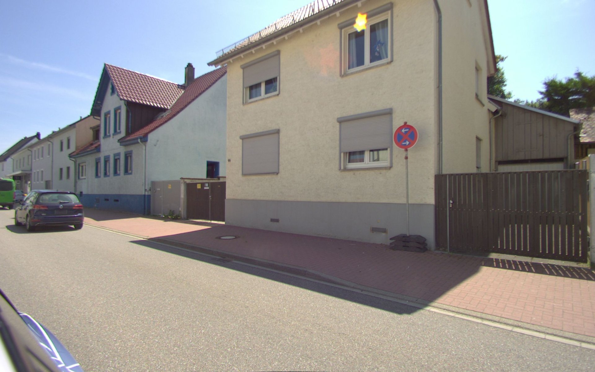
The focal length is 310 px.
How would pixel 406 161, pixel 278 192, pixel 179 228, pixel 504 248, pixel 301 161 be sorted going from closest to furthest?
pixel 504 248 → pixel 406 161 → pixel 301 161 → pixel 278 192 → pixel 179 228

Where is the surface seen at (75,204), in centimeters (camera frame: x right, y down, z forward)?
(-814, 70, 1156)

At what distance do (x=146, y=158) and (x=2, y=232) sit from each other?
7478 mm

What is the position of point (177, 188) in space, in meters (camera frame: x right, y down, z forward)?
(-5.87, 0.15, 15.76)

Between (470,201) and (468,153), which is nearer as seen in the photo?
(470,201)

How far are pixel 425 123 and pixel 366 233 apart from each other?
123 inches

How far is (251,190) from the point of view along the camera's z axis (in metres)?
11.7

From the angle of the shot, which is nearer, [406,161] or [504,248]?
[504,248]

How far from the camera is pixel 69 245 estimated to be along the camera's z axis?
29.0 ft

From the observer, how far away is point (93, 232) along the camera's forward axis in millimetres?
11858

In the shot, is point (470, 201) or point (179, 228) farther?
point (179, 228)

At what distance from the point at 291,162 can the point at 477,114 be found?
22.9 feet

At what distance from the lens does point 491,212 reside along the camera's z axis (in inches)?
260

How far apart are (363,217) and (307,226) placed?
2003mm

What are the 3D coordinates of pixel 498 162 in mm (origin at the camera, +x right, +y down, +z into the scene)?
(9153, -982, 13786)

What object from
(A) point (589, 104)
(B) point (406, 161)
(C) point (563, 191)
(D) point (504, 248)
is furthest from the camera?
(A) point (589, 104)

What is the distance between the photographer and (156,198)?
17301 mm

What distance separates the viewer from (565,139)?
12163 mm

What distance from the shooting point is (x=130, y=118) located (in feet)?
65.4

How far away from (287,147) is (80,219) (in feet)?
26.8

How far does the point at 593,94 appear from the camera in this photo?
16.9m

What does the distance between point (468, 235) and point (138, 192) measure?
57.3 feet

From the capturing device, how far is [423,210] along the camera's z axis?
7.43 metres
